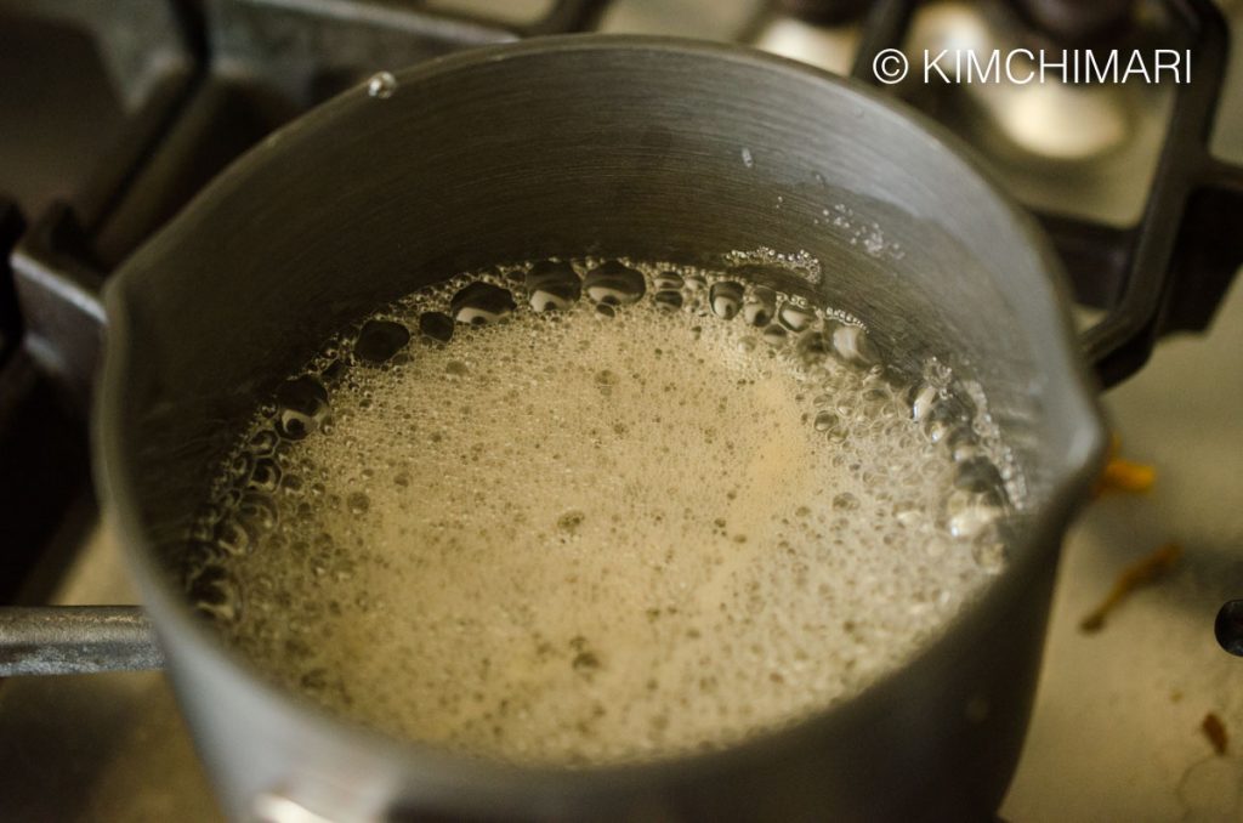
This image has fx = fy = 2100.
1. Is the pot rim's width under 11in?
yep
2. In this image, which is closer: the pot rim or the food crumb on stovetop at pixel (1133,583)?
pot rim
